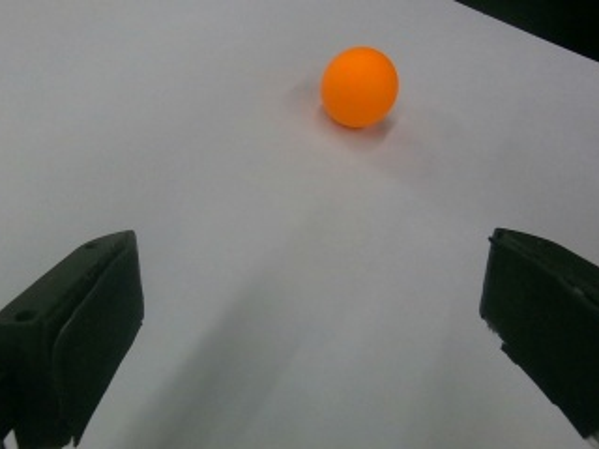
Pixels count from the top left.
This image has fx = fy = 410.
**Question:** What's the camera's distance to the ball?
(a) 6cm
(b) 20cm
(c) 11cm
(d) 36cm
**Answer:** b

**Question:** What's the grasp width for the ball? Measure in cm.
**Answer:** 4cm

